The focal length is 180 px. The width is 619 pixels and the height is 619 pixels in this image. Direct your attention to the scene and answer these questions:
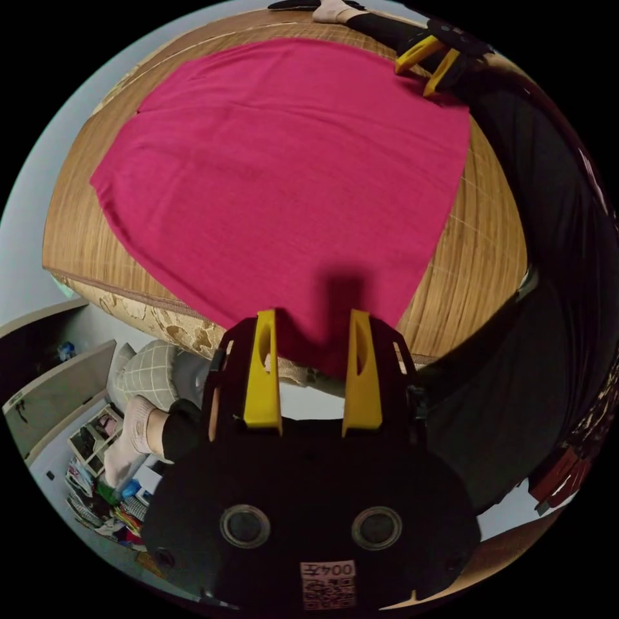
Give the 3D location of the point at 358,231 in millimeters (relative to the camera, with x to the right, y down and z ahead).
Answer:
(73, -131, 264)

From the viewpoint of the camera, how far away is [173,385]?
0.448 meters

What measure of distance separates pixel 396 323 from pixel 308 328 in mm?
149

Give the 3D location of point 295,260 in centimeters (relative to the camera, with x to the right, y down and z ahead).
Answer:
(-2.6, -8.4, 27.3)

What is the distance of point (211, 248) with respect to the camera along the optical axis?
0.270m

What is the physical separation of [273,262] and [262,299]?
6.1 centimetres

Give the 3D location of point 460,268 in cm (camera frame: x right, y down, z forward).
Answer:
(28.1, -8.8, 27.1)

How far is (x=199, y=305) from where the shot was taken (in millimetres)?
292

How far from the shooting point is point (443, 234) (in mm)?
260

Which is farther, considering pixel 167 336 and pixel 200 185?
pixel 167 336

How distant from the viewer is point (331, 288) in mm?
281

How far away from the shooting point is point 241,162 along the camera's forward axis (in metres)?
0.237

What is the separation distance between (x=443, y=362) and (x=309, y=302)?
293 millimetres

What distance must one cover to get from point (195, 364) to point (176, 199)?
0.579 meters

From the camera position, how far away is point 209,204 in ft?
0.831

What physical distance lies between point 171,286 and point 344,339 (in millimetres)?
339

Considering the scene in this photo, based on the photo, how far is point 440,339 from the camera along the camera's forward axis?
11.67 inches

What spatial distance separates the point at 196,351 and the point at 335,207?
40.2 cm

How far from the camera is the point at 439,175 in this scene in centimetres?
23.3
